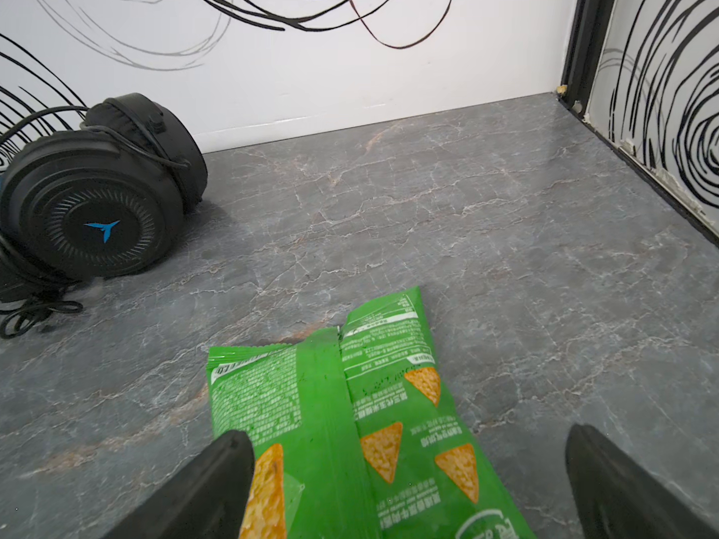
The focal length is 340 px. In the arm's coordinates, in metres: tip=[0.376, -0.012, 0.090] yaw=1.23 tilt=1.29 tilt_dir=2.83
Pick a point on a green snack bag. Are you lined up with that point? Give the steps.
Green snack bag: at (447, 508)
Spot straight below the gripper: (416, 491)
Offset right in the image ≈ 0.011 m
Offset up in the image ≈ -0.005 m
Image right, in the arm's axes = (cos(yaw), sin(yaw)) = (cos(1.23), sin(1.23)) = (0.334, 0.942)
Image up, in the arm's axes = (-sin(yaw), cos(yaw)) = (-0.942, 0.334)
Move = offset right × image right + offset up × image up = 0.011 × (0.334, 0.942) + (-0.005) × (-0.942, 0.334) = (0.008, 0.009) m
New position = tip + move = (0.376, -0.012) + (0.008, 0.009) = (0.384, -0.003) m
Distance to move = √(0.008² + 0.009²) = 0.012 m
Lined up (within 0.02 m)? 0.012 < 0.02, so yes
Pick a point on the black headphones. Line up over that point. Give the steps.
Black headphones: at (100, 187)
Spot straight below the gripper: (416, 491)
Offset right in the image ≈ -0.213 m
Offset up in the image ≈ 0.166 m
Image right, in the arm's axes = (cos(yaw), sin(yaw)) = (cos(1.23), sin(1.23)) = (0.334, 0.942)
Image up, in the arm's axes = (-sin(yaw), cos(yaw)) = (-0.942, 0.334)
Move = offset right × image right + offset up × image up = -0.213 × (0.334, 0.942) + 0.166 × (-0.942, 0.334) = (-0.228, -0.145) m
New position = tip + move = (0.376, -0.012) + (-0.228, -0.145) = (0.148, -0.157) m
Distance to move = √((-0.228)² + (-0.145)²) = 0.270 m
Already lined up (within 0.02 m)? 0.270 ≥ 0.02, so no
